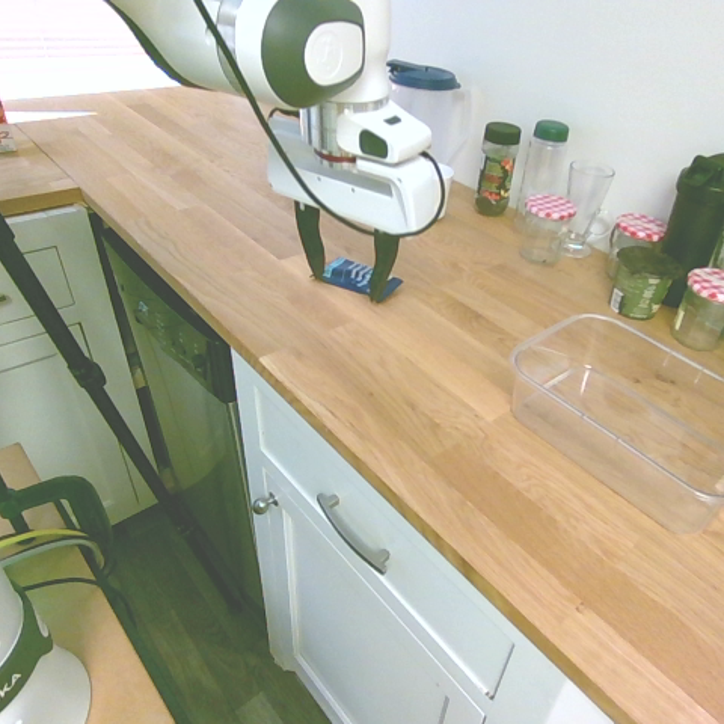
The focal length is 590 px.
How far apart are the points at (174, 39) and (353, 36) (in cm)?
14.4
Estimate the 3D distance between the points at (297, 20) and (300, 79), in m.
0.039
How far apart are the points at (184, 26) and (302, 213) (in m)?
0.235
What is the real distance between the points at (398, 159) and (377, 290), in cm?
16.8
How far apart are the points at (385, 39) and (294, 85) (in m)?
0.126
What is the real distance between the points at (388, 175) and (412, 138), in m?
0.046
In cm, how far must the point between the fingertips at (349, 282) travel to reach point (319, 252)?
5.0
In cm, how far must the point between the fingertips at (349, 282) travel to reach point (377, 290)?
5.1
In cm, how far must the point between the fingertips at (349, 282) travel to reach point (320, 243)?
5.7
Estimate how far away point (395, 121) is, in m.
0.560
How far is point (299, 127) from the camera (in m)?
0.618
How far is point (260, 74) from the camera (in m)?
0.453
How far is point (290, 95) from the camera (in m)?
0.463
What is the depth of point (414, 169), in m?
0.565
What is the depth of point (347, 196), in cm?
61.7
